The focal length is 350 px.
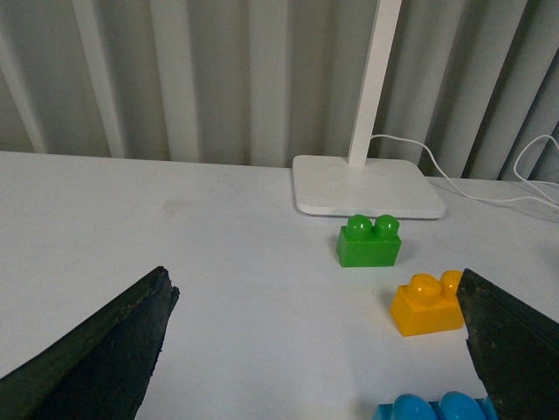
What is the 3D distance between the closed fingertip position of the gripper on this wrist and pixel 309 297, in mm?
273

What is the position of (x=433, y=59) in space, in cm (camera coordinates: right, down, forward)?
(24.1, -24.2, 54.0)

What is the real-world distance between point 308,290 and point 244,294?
6.8cm

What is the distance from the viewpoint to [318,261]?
414 mm

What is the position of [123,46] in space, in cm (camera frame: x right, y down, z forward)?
(-25.8, -27.9, 57.4)

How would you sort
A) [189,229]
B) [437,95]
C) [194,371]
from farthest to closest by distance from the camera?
[437,95], [189,229], [194,371]

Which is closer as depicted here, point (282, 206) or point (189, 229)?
point (189, 229)

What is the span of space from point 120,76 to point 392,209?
497 mm

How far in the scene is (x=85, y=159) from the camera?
1.981 ft

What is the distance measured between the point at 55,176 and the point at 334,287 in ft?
1.551

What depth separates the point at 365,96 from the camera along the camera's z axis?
1.716 feet

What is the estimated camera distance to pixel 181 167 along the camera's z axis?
1.977 feet

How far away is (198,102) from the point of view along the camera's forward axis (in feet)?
1.990

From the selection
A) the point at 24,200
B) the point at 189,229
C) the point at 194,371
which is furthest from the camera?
the point at 24,200

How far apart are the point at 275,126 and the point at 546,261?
0.444 meters

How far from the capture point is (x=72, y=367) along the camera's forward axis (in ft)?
0.204

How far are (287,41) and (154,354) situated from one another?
0.540 meters

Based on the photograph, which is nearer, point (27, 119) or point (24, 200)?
point (24, 200)

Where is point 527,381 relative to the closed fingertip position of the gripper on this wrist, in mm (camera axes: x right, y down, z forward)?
(43, 17, -27)

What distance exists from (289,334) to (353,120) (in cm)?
42.4

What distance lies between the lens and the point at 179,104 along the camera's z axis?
0.603 m

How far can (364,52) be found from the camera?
55.9 cm

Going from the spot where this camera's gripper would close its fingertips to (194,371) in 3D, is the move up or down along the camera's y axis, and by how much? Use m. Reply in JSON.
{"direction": "down", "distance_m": 0.112}

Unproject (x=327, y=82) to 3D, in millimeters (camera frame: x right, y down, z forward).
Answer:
(85, -233, 613)

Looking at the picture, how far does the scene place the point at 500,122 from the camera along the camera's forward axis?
59.0 cm

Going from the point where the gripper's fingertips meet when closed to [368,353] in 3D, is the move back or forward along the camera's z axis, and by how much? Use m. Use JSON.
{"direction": "forward", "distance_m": 0.210}
